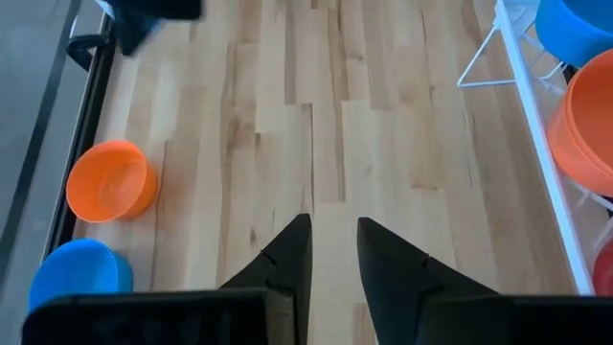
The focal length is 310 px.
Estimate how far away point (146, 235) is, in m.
0.44
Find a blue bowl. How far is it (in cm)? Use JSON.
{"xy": [81, 269], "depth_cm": 42.1}
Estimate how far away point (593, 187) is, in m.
0.23
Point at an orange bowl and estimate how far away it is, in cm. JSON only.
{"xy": [111, 186], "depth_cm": 46.9}
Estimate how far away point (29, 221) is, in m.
1.48
